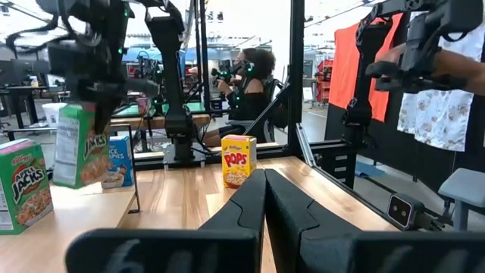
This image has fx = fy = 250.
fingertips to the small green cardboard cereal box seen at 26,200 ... 0.431 metres
